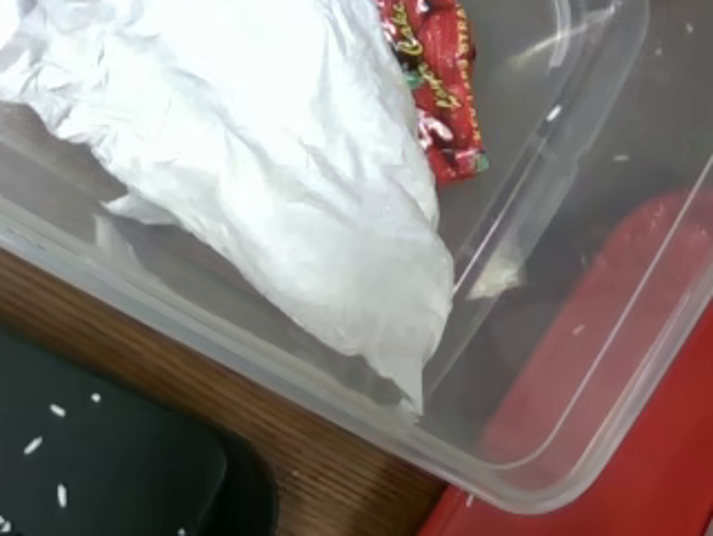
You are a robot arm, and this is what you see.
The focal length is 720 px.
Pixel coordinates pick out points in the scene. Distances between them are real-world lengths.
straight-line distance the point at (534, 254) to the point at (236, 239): 117 millimeters
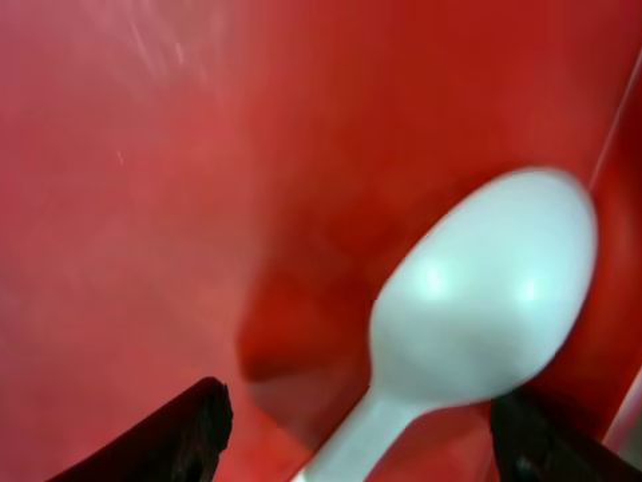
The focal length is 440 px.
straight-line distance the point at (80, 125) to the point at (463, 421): 102 millimeters
